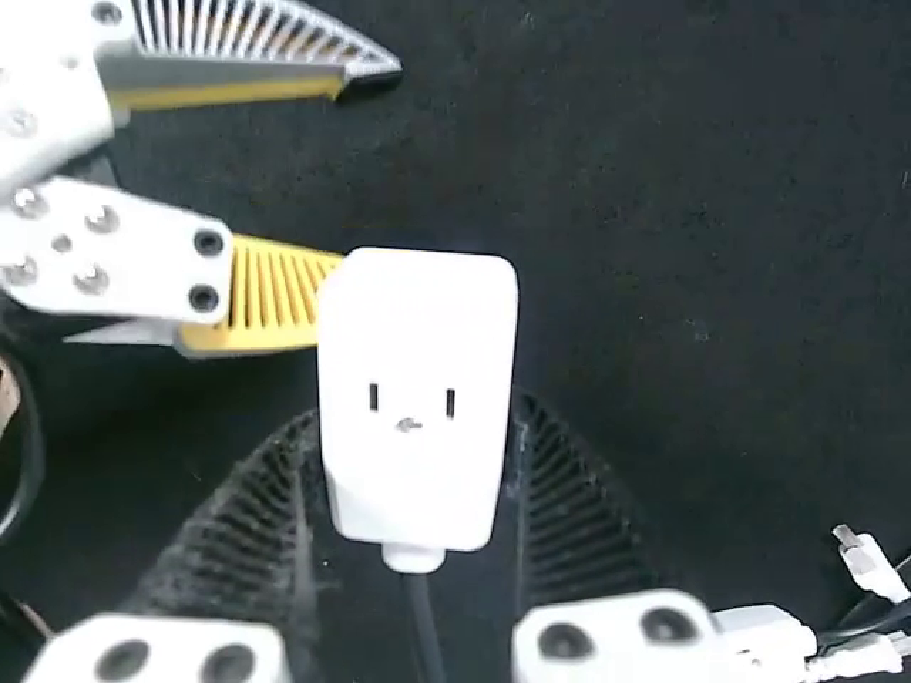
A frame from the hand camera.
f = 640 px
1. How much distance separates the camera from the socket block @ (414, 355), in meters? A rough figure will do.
0.11 m, roughly.
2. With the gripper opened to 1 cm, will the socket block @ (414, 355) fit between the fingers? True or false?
false
